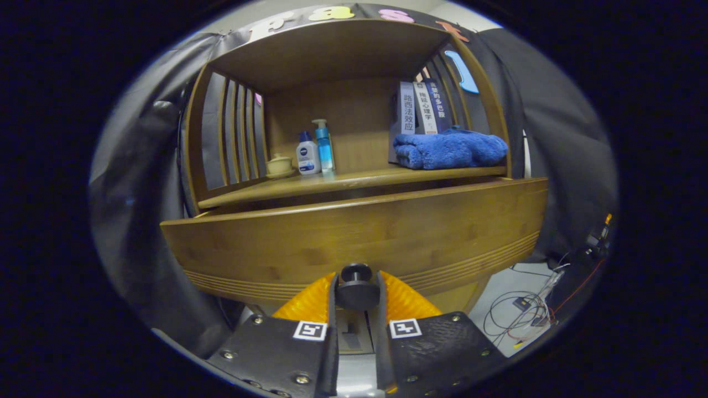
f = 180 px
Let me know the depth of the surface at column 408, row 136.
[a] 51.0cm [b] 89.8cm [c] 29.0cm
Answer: [c] 29.0cm
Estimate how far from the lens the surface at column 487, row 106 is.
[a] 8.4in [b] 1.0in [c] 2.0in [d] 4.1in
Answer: [a] 8.4in
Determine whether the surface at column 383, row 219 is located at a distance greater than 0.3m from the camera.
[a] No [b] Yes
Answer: [a] No
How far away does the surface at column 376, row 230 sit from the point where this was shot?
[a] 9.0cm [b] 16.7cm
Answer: [b] 16.7cm
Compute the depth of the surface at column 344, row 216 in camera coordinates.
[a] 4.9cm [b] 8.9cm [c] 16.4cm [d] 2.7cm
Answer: [c] 16.4cm
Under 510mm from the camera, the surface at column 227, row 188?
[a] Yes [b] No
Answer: [a] Yes
